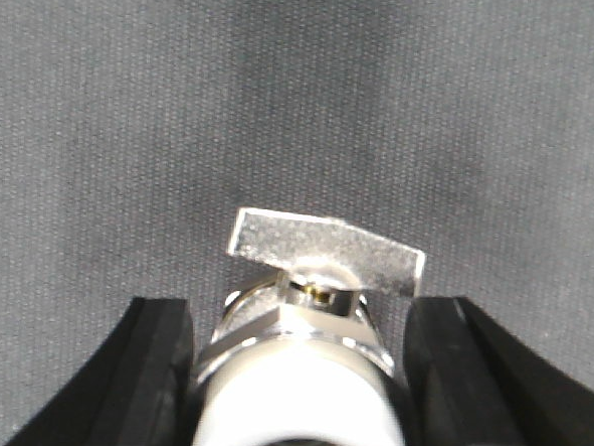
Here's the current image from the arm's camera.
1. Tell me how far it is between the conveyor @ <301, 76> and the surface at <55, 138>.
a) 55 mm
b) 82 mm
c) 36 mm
b
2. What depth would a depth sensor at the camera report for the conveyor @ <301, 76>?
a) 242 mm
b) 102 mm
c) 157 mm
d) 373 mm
c
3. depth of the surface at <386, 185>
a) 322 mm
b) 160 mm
b
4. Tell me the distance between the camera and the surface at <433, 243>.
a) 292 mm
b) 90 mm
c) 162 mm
c
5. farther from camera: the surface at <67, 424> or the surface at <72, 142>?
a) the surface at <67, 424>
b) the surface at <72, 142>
b
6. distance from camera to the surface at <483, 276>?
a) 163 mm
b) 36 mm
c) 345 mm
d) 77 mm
a
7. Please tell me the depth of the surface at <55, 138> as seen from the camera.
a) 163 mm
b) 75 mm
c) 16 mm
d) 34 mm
a
